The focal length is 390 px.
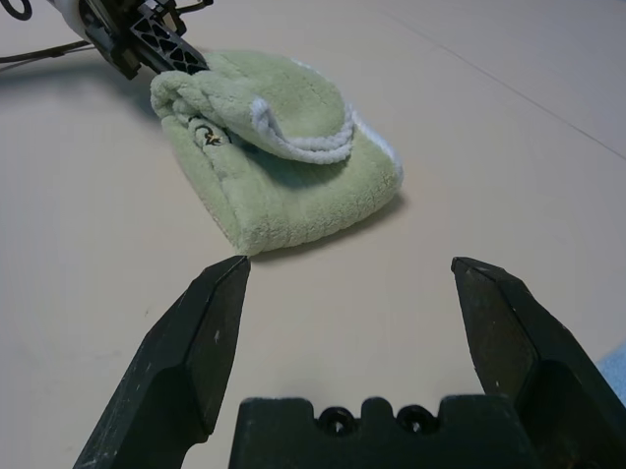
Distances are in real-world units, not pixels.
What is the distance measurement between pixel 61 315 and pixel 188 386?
0.472ft

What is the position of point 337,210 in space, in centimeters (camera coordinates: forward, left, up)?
(23.9, -1.5, 1.4)

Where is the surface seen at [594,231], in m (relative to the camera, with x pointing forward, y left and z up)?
(0.279, -0.203, 0.002)

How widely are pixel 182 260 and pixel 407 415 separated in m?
0.178

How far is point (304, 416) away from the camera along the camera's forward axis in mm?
61

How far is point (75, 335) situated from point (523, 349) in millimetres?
185

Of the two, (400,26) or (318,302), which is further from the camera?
(400,26)

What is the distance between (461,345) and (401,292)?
42 millimetres

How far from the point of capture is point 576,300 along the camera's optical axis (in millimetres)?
234

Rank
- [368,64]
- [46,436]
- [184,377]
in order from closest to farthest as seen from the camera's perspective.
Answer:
[184,377]
[46,436]
[368,64]

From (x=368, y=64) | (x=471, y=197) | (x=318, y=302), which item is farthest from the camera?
(x=368, y=64)

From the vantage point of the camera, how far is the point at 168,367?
0.073 m

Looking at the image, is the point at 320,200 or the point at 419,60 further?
the point at 419,60

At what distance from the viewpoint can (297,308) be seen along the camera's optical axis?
206 millimetres

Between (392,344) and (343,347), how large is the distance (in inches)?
1.03

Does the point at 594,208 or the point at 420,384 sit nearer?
the point at 420,384

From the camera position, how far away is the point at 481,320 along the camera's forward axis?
0.101 meters

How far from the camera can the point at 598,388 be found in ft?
0.229

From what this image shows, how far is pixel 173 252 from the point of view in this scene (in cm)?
21.9

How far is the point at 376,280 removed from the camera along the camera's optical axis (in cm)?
22.6

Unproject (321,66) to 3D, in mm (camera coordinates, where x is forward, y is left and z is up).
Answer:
(408, -9, 177)

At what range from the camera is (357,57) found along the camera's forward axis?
432 mm

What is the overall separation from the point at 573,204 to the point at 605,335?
0.119 metres
